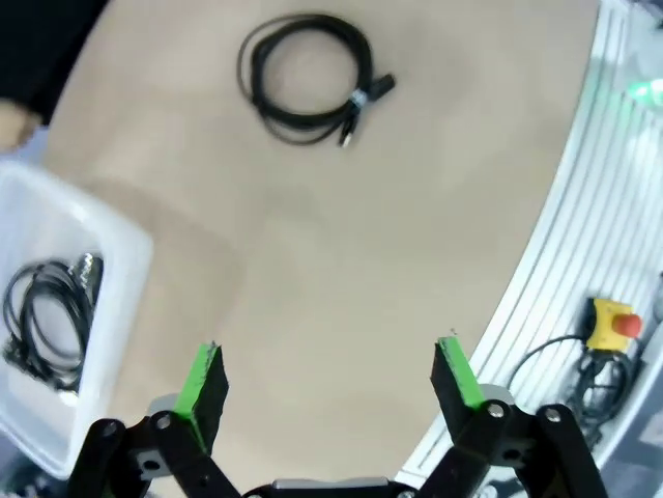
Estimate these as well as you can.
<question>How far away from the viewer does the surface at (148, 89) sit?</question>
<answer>36.9 cm.</answer>
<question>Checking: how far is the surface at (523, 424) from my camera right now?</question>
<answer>9.0 cm.</answer>
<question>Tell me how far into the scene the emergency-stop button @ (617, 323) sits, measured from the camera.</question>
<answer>45.6 cm.</answer>
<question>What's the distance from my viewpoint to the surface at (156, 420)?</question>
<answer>9.1 cm.</answer>
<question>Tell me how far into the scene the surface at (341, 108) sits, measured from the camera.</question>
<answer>35.4 cm.</answer>
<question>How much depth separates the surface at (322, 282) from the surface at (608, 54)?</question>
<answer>8.4 cm.</answer>
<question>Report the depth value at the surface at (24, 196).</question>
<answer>32.6 cm.</answer>
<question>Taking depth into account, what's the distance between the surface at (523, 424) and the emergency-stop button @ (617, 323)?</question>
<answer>53.9 cm.</answer>
